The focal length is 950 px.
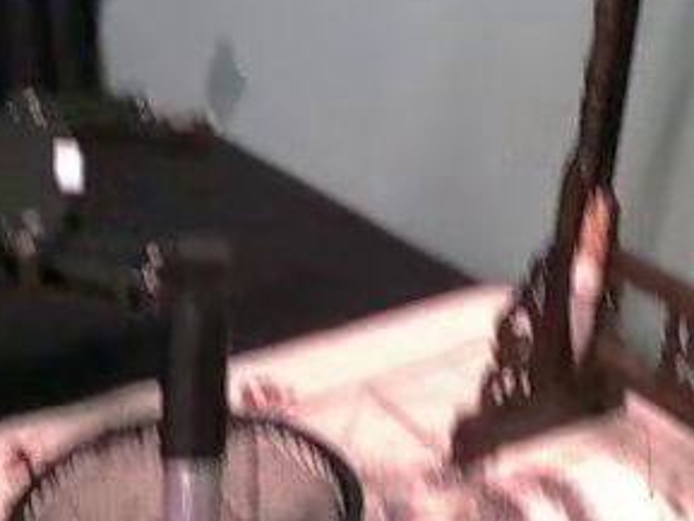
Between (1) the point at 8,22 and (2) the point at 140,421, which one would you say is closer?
(2) the point at 140,421

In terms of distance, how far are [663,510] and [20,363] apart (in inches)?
12.30

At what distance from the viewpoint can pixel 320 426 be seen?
442 mm

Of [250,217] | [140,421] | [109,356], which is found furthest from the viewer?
[250,217]

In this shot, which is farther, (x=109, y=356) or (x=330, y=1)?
(x=330, y=1)

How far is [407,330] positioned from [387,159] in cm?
17.1

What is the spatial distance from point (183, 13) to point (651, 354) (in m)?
0.546

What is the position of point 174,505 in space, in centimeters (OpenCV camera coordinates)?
(-4.7, 6.8, 26.8)

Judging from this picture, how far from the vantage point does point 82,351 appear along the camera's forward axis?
498 millimetres

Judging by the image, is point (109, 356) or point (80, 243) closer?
point (80, 243)

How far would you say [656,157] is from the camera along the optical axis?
0.471 metres

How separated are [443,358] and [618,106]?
0.630 ft

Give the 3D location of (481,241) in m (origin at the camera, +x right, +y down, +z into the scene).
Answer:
(0.086, -0.012, 0.595)

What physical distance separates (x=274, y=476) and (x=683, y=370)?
173 millimetres

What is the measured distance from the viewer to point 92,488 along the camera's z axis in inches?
10.93

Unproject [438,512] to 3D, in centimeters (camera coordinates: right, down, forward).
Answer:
(3.8, 10.4, 38.6)

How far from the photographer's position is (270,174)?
76.0 centimetres

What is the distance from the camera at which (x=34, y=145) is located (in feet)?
1.221

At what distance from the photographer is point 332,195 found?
0.721 m

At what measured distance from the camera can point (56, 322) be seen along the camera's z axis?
522mm

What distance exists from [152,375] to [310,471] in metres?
0.218

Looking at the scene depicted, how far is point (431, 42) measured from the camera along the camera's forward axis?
1.968ft

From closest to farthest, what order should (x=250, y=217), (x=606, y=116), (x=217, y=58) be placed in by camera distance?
(x=606, y=116) → (x=250, y=217) → (x=217, y=58)
